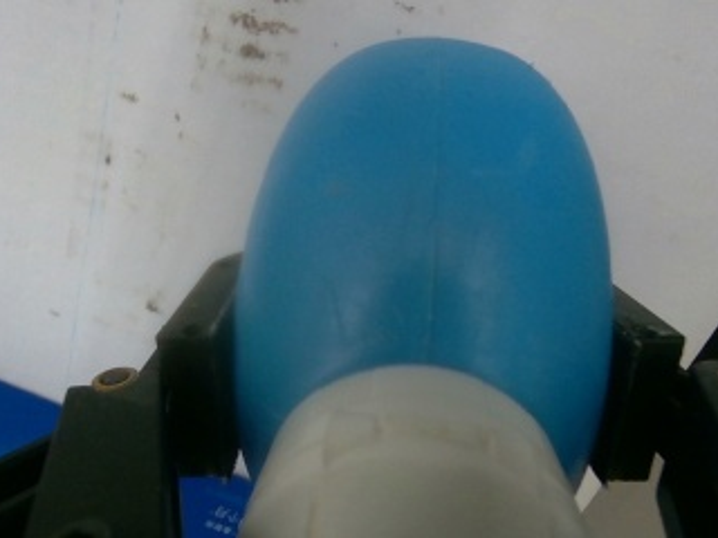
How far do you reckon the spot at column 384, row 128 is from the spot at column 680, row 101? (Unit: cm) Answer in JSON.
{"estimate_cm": 17.7}
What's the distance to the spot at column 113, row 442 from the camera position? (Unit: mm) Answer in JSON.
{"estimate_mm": 62}
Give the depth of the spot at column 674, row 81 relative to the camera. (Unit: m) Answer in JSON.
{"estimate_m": 0.194}
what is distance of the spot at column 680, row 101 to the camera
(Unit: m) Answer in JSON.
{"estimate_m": 0.196}
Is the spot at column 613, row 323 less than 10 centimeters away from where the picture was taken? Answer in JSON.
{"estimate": true}
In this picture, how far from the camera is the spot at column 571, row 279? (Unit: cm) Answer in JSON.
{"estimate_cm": 7.6}
